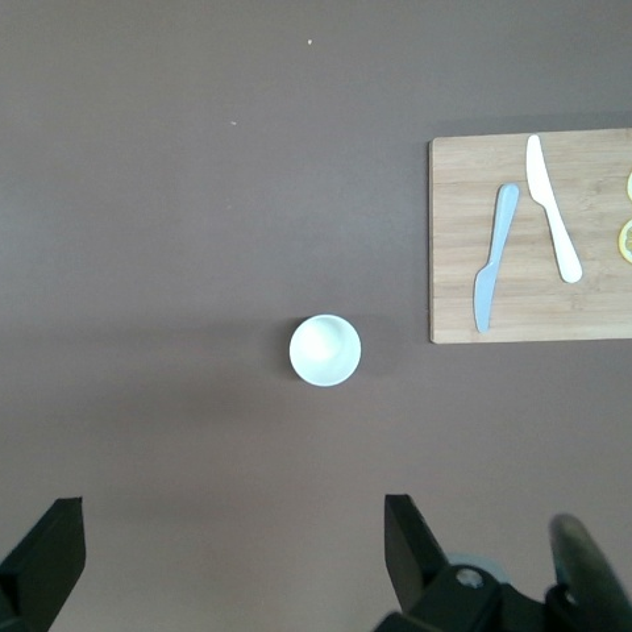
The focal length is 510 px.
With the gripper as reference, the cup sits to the right.
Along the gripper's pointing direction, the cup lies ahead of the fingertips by 43.9 centimetres.
